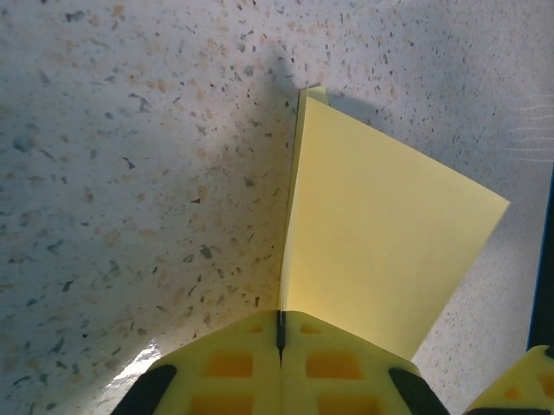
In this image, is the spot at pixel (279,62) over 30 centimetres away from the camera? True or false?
false
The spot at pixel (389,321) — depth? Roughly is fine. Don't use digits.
twelve centimetres
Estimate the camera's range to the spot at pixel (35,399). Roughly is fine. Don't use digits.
eight centimetres
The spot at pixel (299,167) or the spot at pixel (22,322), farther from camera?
the spot at pixel (299,167)
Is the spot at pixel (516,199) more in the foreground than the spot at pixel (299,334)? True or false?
false
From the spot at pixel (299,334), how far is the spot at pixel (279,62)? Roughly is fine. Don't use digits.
nine centimetres
